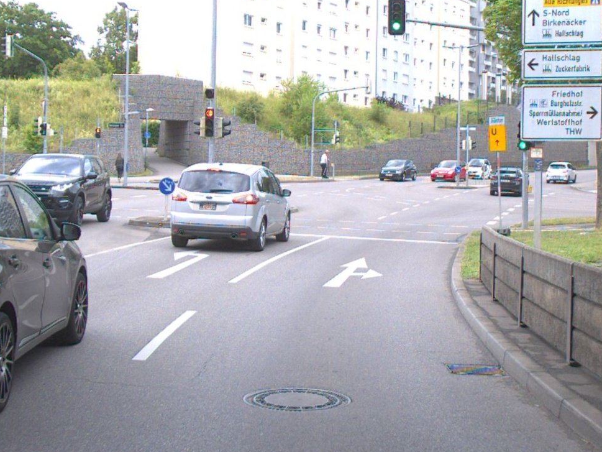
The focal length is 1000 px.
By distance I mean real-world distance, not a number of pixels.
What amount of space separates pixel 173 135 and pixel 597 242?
5899 centimetres

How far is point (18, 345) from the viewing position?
6924 millimetres

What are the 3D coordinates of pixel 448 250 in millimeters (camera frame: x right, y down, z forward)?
(3190, 510, 21629)

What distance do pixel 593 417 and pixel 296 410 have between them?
2.00 meters

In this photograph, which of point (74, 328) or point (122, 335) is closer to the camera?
point (74, 328)

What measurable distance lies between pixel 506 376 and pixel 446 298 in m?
5.12

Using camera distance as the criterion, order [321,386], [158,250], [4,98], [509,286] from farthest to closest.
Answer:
[4,98], [158,250], [509,286], [321,386]

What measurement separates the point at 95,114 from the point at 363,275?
178 ft

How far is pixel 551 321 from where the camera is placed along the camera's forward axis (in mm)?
9041

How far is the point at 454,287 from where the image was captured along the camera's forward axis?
47.7ft

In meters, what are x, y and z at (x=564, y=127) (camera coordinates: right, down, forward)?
(4.90, -1.75, 18.55)

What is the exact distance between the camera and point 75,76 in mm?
73003

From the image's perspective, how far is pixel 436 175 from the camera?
70592mm

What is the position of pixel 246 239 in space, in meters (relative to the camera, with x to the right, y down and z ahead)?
(-1.06, 0.24, 19.42)

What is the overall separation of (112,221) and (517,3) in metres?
12.0

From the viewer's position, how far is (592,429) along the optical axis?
6.47m

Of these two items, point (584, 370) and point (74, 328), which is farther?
point (74, 328)

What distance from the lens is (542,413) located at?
7.08 meters

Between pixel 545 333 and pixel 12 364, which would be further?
pixel 545 333

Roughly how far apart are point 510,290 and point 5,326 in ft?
21.1

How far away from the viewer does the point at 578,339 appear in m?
8.08

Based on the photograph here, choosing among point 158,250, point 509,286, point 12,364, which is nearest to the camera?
point 12,364

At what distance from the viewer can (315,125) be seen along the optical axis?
73681 mm
